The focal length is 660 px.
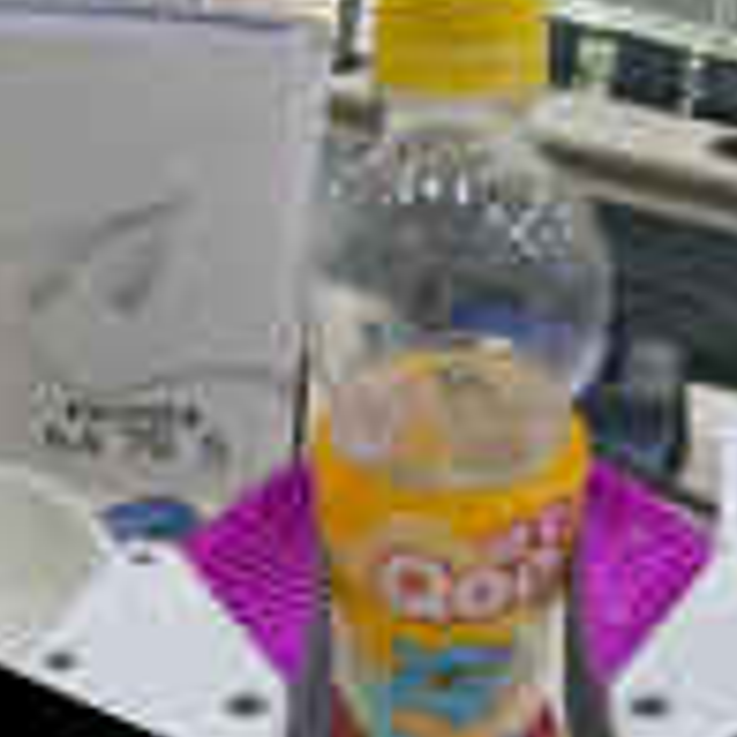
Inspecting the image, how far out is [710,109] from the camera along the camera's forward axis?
3850mm

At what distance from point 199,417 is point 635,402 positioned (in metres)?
0.246

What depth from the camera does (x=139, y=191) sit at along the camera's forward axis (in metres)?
0.222

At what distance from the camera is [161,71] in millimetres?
199

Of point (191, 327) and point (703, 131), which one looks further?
point (703, 131)

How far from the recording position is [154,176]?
8.66 inches

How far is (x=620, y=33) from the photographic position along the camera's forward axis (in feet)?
12.440

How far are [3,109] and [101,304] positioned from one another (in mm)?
85

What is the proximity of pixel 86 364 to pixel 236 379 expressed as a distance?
0.215ft

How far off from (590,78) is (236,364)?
14.721 ft

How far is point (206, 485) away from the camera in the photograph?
31.2 cm

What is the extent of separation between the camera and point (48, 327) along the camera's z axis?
0.248 m

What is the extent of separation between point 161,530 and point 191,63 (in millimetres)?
159

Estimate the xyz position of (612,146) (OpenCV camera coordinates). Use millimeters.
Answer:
(526, -465, 1288)

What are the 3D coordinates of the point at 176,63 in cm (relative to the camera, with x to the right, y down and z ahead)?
(-6.8, -9.8, 19.8)

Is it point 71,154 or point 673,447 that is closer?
point 71,154

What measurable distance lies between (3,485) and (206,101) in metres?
0.154

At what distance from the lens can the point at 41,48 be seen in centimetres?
18.6

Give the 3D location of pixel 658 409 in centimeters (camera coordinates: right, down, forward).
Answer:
(17.0, 3.1, 36.9)

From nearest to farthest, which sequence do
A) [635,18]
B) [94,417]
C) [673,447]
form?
[94,417] → [673,447] → [635,18]

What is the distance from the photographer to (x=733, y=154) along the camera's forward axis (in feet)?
4.462

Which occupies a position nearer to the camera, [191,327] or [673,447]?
[191,327]

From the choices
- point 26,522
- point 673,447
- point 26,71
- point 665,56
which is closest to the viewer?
point 26,71
